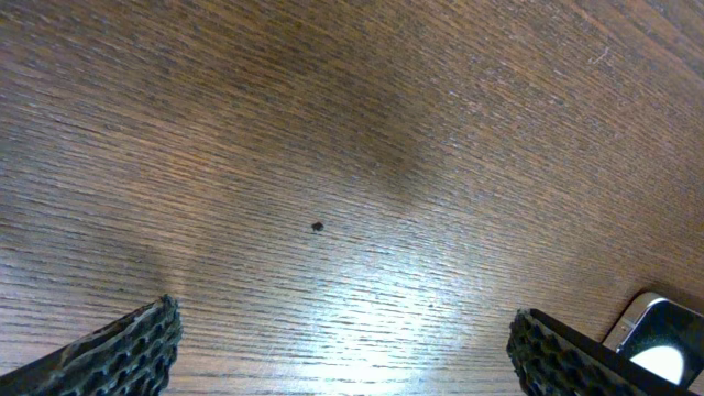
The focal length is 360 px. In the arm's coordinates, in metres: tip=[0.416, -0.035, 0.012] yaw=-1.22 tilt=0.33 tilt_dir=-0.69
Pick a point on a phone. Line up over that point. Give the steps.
Phone: at (656, 334)
Going straight down, the gripper lands at: (330, 283)
Gap right in the image ≈ 0.156 m
Gap up in the image ≈ -0.050 m
Image right, in the arm's axes = (cos(yaw), sin(yaw)) = (cos(-1.22), sin(-1.22)) = (0.344, -0.939)
Image up, in the arm's axes = (-sin(yaw), cos(yaw)) = (0.939, 0.344)
Move = gap right · image right + gap up · image up = 0.156 · (0.344, -0.939) + (-0.050) · (0.939, 0.344) = (0.007, -0.164) m
New position = tip + move = (0.416, -0.035) + (0.007, -0.164) = (0.423, -0.199) m
Length of the move = √(0.007² + (-0.164)²) = 0.164 m
Lined up before the move (within 0.02 m)? 0.164 ≥ 0.02, so no
